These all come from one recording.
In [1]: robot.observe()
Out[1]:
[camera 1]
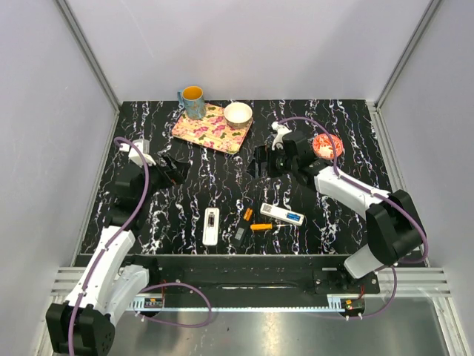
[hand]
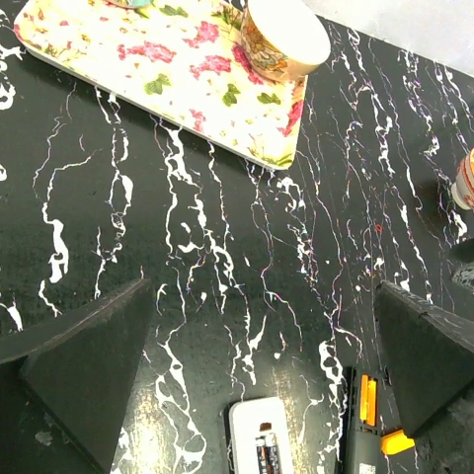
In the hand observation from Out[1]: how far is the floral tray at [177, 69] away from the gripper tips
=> 0.358 meters
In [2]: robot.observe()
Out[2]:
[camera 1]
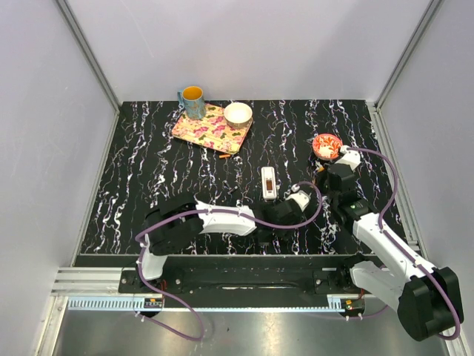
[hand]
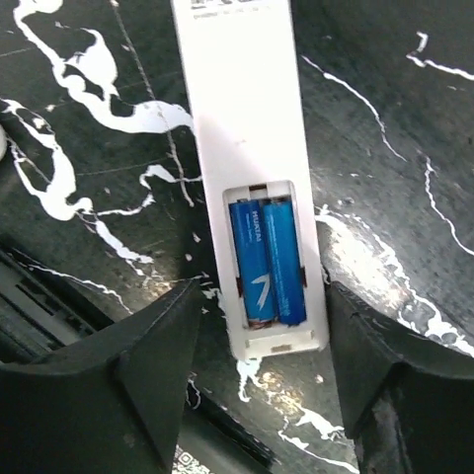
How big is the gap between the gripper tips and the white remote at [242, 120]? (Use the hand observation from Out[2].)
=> 0.064 meters
